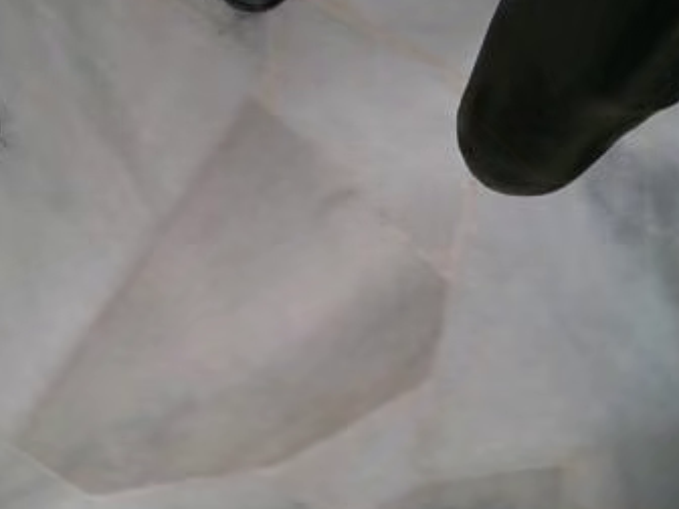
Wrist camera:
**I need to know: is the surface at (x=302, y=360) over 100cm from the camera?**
No

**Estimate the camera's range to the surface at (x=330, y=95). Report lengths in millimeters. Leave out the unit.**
627

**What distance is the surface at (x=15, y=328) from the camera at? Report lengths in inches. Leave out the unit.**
24.1

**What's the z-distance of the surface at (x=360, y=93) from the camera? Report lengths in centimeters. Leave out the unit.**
63.1

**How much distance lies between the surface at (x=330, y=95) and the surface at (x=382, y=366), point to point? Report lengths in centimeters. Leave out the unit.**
22.8

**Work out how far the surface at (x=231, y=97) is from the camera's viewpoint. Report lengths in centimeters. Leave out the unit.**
61.1

